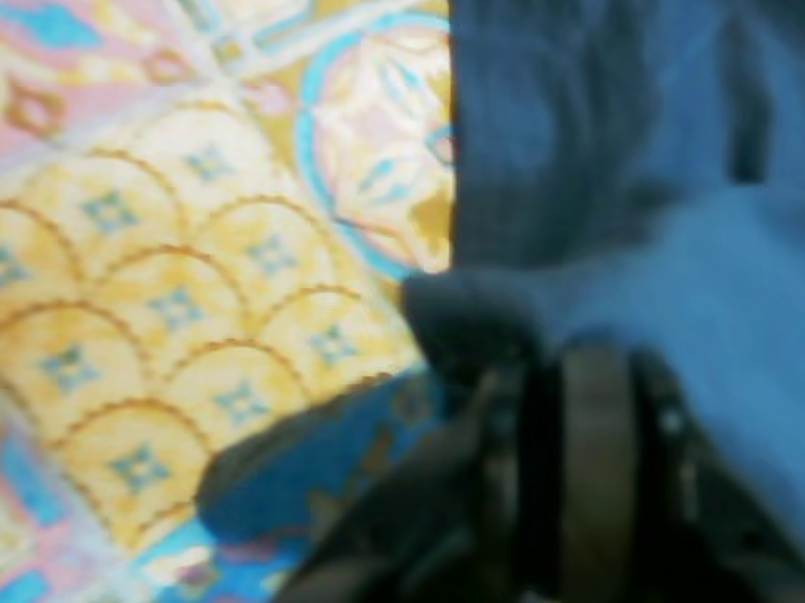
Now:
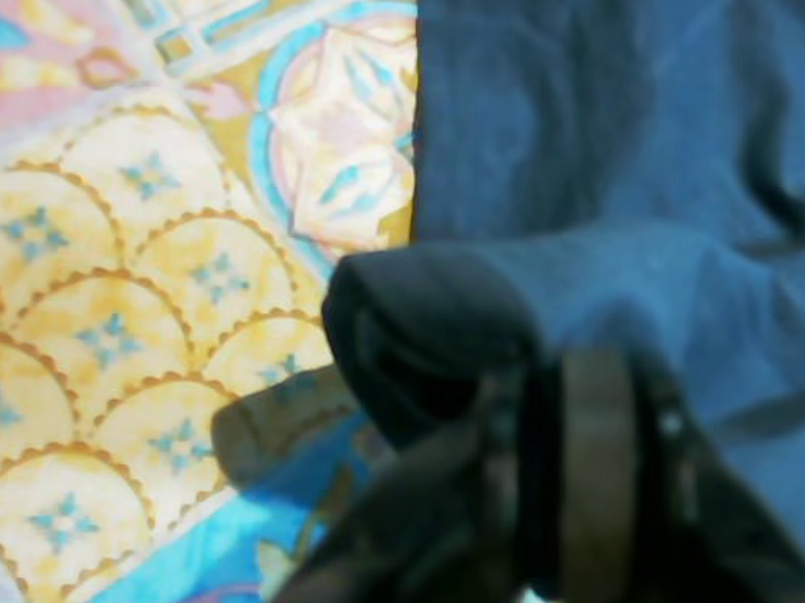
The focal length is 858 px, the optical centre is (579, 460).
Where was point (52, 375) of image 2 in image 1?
[127, 338]
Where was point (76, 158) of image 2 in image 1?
[144, 146]
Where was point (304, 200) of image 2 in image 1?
[344, 189]
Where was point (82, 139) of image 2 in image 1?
[149, 129]
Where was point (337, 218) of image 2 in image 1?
[374, 205]
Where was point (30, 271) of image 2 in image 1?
[106, 245]
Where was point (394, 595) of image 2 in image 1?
on the gripper
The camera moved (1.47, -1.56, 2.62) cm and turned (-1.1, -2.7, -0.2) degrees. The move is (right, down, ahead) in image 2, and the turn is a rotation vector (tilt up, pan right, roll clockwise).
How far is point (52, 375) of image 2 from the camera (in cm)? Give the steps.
Match in image 1: (127, 338)
Lens distortion: small
Without the rotation = (127, 338) rotated by (1.1, 2.7, 0.2) degrees = (177, 323)
Shift in x = 177 - 52 = 125 px
Pixels from centre = 177 - 579 = -402 px
Depth = (focal length * move right - pixels from centre * move ahead) / shift = (858 * 1.47 - (-402) * 2.62) / 125 = (1261.26 - (-1053.24)) / 125 = 2314.5 / 125 = 18.5 cm
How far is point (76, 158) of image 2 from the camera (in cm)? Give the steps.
Match in image 1: (144, 146)
Lens distortion: small
Without the rotation = (144, 146) rotated by (1.1, 2.7, 0.2) degrees = (192, 133)
Shift in x = 192 - 76 = 116 px
Pixels from centre = 192 - 579 = -387 px
Depth = (focal length * move right - pixels from centre * move ahead) / shift = (858 * 1.47 - (-387) * 2.62) / 116 = (1261.26 - (-1013.94)) / 116 = 2275.2 / 116 = 19.6 cm
